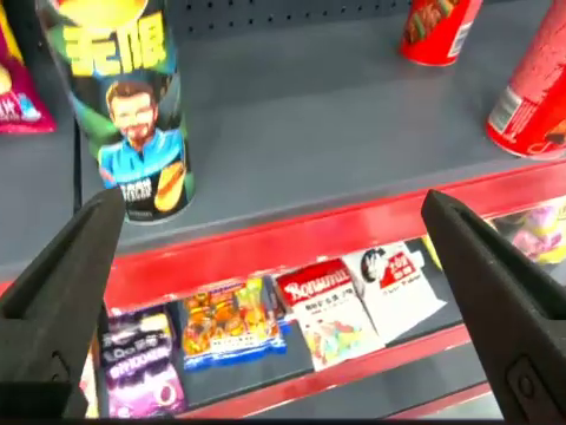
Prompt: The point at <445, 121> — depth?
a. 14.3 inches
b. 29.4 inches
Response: a. 14.3 inches

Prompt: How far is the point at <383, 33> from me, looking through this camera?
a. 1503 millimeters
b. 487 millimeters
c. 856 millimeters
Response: b. 487 millimeters

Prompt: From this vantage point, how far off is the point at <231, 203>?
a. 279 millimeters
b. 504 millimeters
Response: a. 279 millimeters

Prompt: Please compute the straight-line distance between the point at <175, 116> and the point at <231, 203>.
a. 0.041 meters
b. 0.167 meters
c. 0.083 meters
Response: c. 0.083 meters

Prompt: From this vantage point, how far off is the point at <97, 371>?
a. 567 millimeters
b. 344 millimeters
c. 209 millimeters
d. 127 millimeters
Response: a. 567 millimeters

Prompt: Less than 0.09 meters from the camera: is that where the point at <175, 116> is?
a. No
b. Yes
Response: a. No

